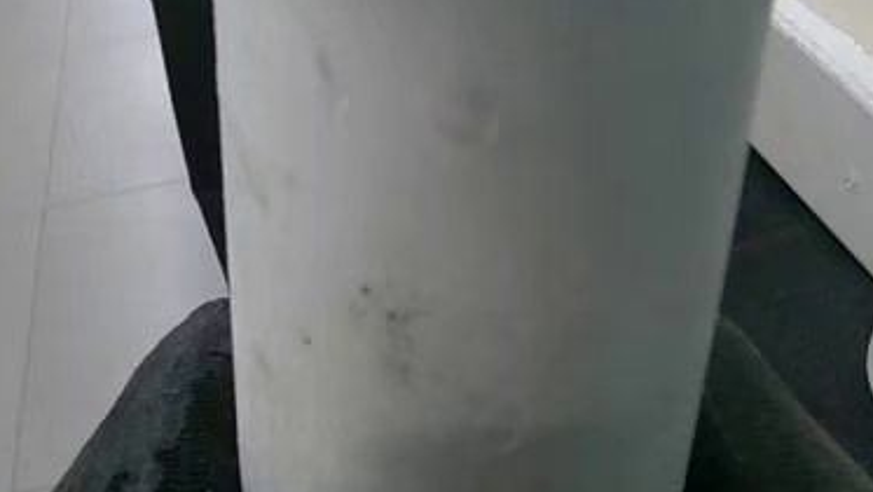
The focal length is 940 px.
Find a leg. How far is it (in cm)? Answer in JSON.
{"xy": [502, 165], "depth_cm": 5.4}
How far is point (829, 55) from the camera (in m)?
0.270
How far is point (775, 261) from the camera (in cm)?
27.0
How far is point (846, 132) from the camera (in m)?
0.260
